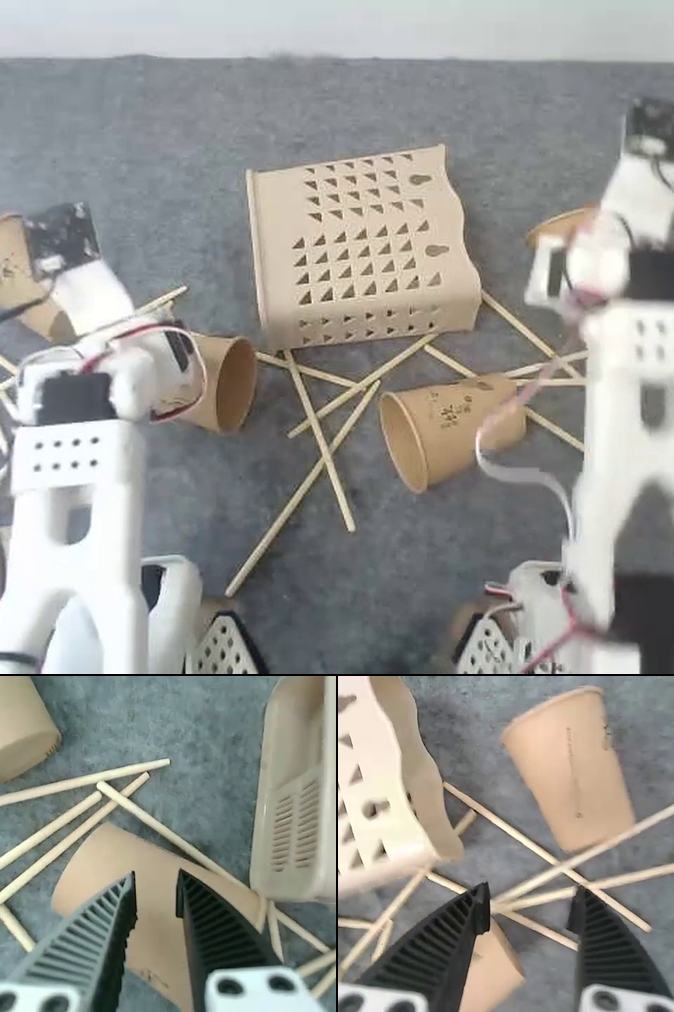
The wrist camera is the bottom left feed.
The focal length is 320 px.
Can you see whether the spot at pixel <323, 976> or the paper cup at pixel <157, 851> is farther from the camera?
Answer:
Probably the spot at pixel <323, 976>.
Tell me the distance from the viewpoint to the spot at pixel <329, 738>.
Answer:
It's about 14.6 centimeters away.
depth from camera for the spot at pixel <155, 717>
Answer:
It's 19.4 centimeters away.
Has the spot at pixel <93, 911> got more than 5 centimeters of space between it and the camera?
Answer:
Yes.
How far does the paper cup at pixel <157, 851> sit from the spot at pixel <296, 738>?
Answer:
It comes to 11.6 centimeters.
